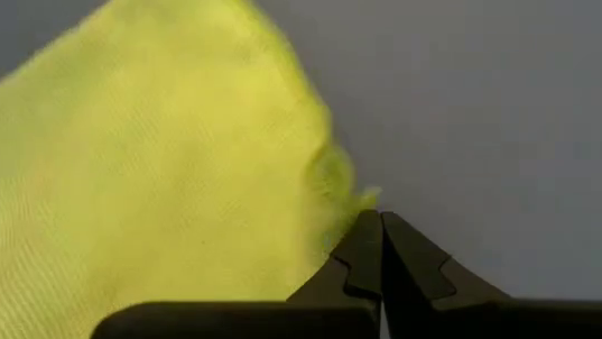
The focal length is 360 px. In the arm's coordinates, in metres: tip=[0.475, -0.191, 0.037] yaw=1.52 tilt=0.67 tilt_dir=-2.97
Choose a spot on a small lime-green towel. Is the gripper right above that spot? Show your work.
Small lime-green towel: pixel (166, 170)
Where the gripper would land: (378, 235)
Error right in the image ≈ -0.077 m
Error up in the image ≈ 0.023 m
Image right, in the arm's axes = (cos(yaw), sin(yaw)) = (cos(1.52), sin(1.52)) = (0.051, 0.999)
Image up, in the arm's axes = (-sin(yaw), cos(yaw)) = (-0.999, 0.051)
Move = error right × image right + error up × image up = -0.077 × (0.051, 0.999) + 0.023 × (-0.999, 0.051) = (-0.027, -0.076) m
Target = tip + move = (0.475, -0.191) + (-0.027, -0.076) = (0.448, -0.267) m
Length of the move = √((-0.027)² + (-0.076)²) = 0.081 m
Lined up (within 0.02 m)? 0.081 ≥ 0.02, so no
